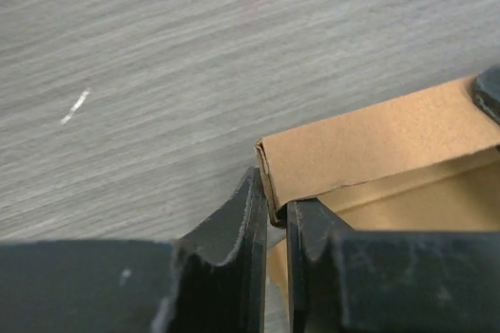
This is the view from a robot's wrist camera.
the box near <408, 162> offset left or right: 3.9 cm to the right.
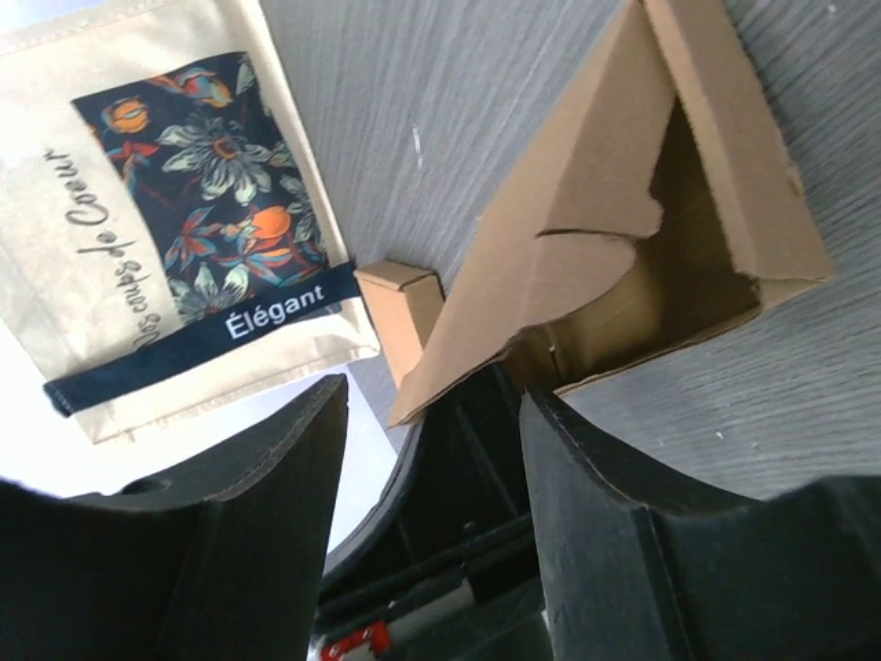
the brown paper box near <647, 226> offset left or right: 4.8 cm to the right.
